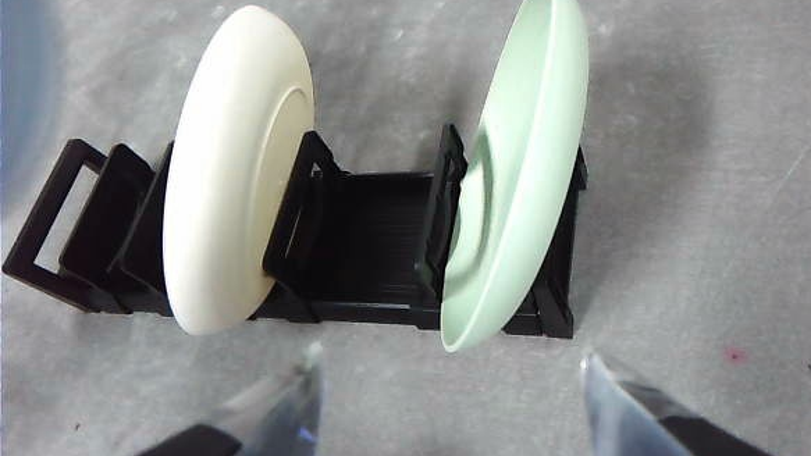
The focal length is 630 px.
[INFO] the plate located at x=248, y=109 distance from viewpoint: 30.6 centimeters
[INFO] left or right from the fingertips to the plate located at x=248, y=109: Left
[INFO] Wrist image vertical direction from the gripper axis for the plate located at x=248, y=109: Up
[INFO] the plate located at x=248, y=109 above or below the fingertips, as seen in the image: Above
